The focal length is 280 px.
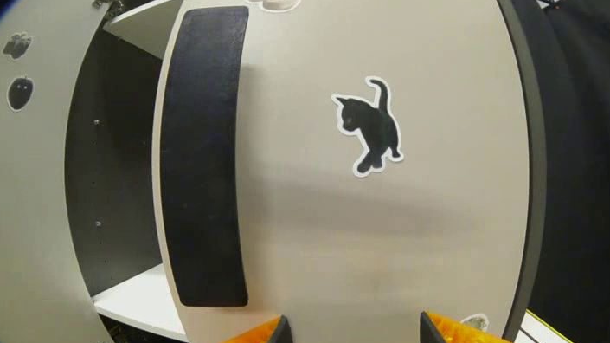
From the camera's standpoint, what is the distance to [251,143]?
146 millimetres

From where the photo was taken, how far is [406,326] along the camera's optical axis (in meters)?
0.14

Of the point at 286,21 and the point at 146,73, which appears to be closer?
the point at 286,21

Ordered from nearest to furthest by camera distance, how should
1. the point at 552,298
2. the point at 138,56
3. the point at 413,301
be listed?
the point at 413,301
the point at 138,56
the point at 552,298

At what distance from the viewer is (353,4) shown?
0.481 ft

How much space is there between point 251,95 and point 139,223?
0.45 meters

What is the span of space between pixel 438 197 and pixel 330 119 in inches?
3.15

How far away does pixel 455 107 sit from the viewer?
146 mm

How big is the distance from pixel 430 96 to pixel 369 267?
12.0cm

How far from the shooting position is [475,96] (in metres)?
0.15

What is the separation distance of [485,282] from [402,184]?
10.3cm

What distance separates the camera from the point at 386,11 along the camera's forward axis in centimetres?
14.6

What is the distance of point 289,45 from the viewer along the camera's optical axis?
14.7 centimetres

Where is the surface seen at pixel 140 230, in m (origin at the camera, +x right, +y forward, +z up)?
(-0.321, 0.452, -0.120)

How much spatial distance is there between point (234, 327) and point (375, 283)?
0.313 feet

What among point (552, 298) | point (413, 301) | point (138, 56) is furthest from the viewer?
point (552, 298)

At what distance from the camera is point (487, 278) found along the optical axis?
0.14 meters

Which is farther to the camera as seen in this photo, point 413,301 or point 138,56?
point 138,56

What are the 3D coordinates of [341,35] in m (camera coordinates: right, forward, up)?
(0.019, 0.147, 0.093)

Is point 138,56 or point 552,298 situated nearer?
point 138,56

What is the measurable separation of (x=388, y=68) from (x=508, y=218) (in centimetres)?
13.6

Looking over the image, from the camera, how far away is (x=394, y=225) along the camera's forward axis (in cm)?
14.6

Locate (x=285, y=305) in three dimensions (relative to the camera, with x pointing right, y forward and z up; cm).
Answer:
(-1.4, 14.6, -8.9)
